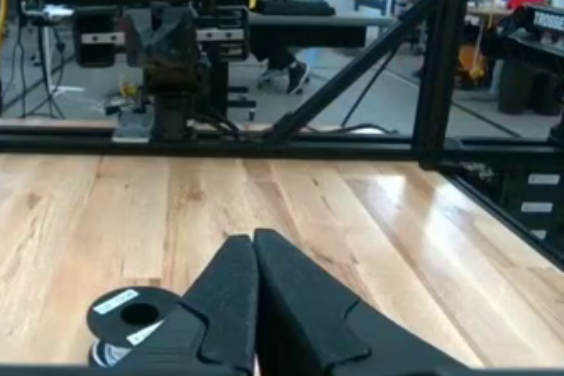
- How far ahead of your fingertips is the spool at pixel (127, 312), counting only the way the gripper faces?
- 21.5 centimeters from the fingertips.
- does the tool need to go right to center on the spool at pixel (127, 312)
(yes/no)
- No
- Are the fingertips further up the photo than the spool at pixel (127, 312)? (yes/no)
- Yes.
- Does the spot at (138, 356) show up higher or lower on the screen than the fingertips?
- In the picture, the spot at (138, 356) appears lower than the fingertips.
